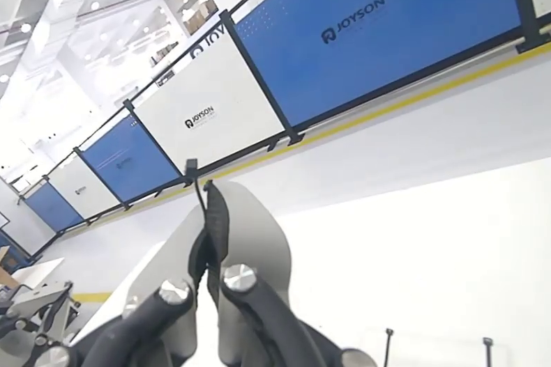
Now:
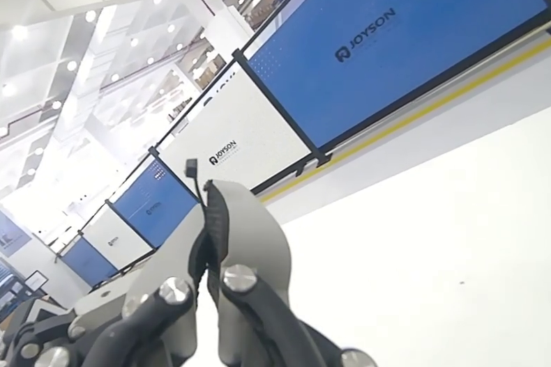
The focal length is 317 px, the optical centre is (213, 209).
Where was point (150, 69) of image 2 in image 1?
[135, 2]
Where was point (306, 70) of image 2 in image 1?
[291, 45]
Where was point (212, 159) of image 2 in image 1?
[188, 122]
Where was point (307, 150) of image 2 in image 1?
[281, 127]
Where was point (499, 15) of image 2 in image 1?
[478, 23]
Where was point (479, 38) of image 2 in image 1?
[457, 43]
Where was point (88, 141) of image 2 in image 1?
[61, 75]
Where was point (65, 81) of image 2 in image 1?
[37, 1]
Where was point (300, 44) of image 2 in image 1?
[289, 17]
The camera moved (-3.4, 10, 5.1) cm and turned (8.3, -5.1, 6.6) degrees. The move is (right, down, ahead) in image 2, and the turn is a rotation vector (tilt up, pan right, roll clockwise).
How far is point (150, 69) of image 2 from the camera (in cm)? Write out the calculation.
Match in image 1: (135, 2)
Lens distortion: small
With the camera's turn undone = (135, 2) rotated by (-8.3, 5.1, -6.6) degrees = (151, 73)
Shift in y = 73 - 69 = 4 px, too small to triangulate
Depth by eye ≈ 829.5 cm
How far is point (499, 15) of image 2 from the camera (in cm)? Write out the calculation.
Match in image 1: (478, 23)
Lens distortion: small
With the camera's turn undone = (478, 23) rotated by (-8.3, 5.1, -6.6) degrees = (484, 39)
Shift in y = 39 - 15 = 24 px
Pixels from centre = 39 - 209 = -170 px
Depth = (focal length · move down - pixels from centre · move ahead) / shift = (317 · 10 - (-170) · 5.1) / 24 = (3170 - (-867)) / 24 = 4037 / 24 = 168.2 cm
